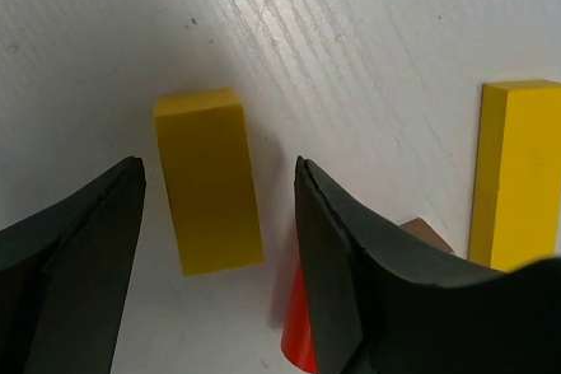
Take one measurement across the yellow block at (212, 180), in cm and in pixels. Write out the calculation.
Physical span ≈ 2.4 cm
Endpoints: (167, 188), (251, 175)
Span in pixels = √((251 - 167)² + (188 - 175)²) = 85 px
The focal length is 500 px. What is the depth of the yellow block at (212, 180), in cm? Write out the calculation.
Depth = focal length · physical span / span in pixels = 500 · 2.4 / 85 = 14.1 cm
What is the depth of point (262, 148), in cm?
16.6
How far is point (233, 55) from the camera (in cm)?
15.7
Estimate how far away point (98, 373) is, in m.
0.10
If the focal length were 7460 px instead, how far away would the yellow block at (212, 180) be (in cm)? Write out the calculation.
Depth = focal length · physical span / span in pixels = 7460 · 2.4 / 85 = 210.6 cm
